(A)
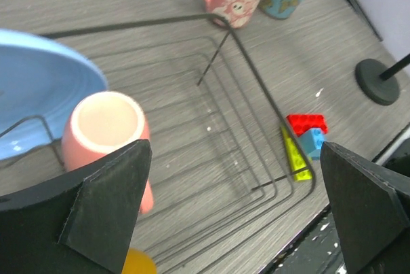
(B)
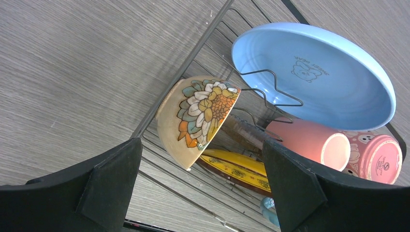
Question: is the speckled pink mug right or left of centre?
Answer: right

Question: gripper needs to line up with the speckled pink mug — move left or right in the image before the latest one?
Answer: left

